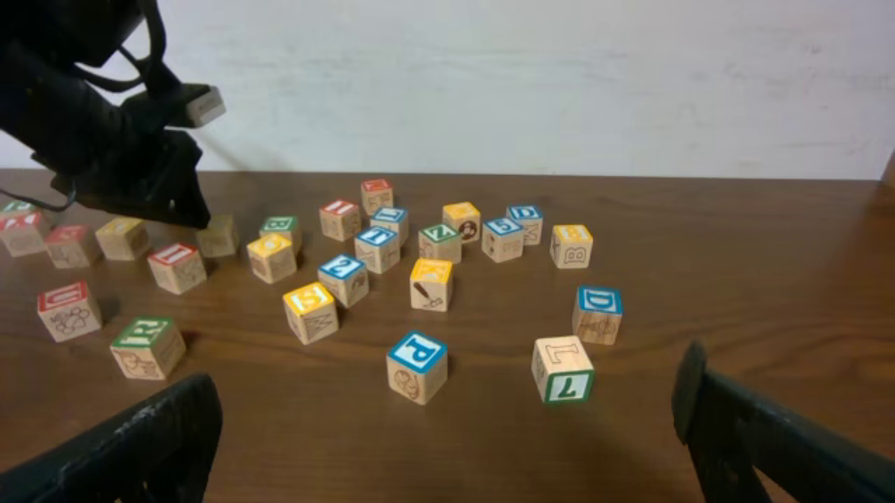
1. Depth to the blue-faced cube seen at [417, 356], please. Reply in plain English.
The depth of the blue-faced cube seen at [417, 356] is 28.8 centimeters.
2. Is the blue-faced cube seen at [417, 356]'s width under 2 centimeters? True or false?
false
